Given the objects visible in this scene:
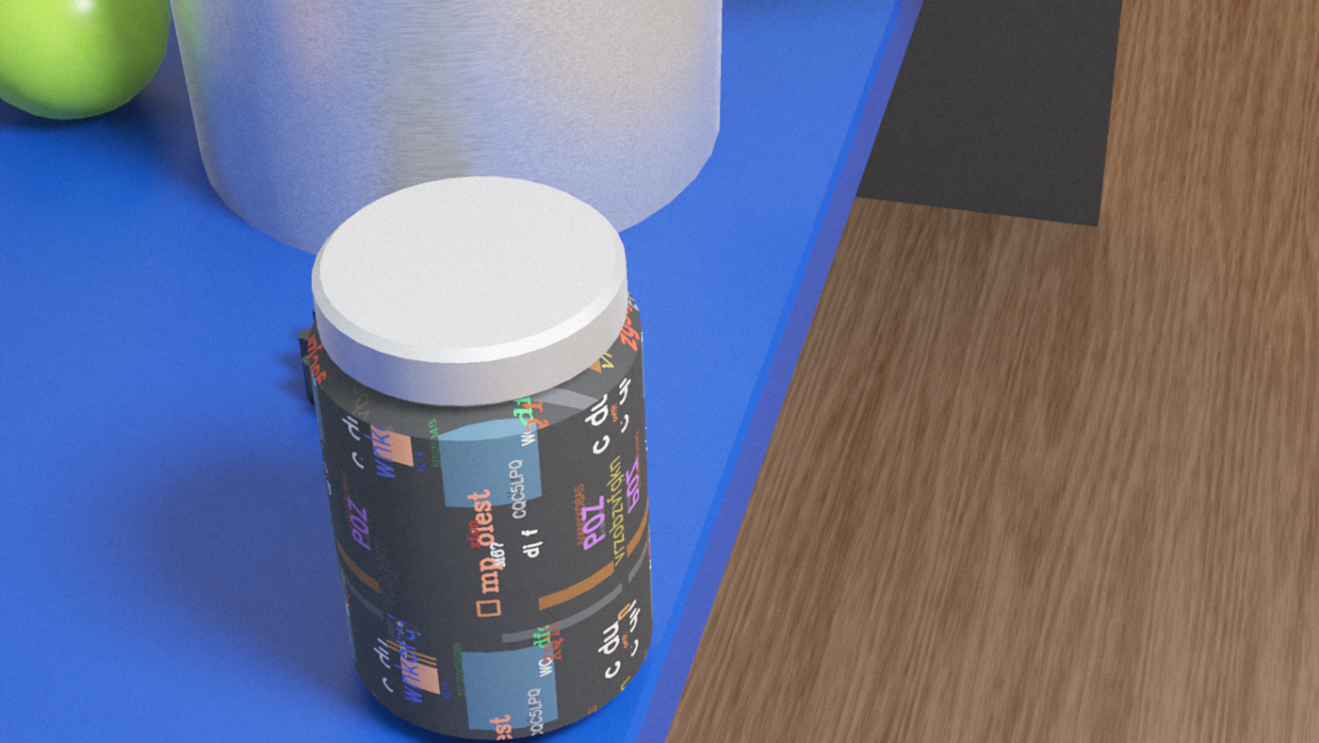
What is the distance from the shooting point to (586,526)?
1.697 ft

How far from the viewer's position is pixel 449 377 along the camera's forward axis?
0.485m

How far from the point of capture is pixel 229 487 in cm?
62.7

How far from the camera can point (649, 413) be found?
64.6 cm

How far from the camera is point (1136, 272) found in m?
2.194

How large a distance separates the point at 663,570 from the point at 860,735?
118.4cm

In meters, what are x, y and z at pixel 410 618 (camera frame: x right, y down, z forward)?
(-0.055, 0.054, 0.528)

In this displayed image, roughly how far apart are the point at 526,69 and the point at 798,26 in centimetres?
16.9

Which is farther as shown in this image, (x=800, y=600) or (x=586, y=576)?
(x=800, y=600)

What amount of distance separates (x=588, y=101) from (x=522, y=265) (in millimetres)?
181

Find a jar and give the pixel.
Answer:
(484, 454)

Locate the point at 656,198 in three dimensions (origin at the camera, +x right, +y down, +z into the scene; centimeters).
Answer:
(-0.1, -5.2, 71.9)

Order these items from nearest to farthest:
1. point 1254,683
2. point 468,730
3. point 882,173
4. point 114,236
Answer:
point 468,730 → point 114,236 → point 1254,683 → point 882,173

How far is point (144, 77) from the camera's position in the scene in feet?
2.485

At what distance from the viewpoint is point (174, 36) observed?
811mm

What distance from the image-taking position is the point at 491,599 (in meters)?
0.519

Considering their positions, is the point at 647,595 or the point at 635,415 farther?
the point at 647,595

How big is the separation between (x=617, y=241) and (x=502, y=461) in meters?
0.054
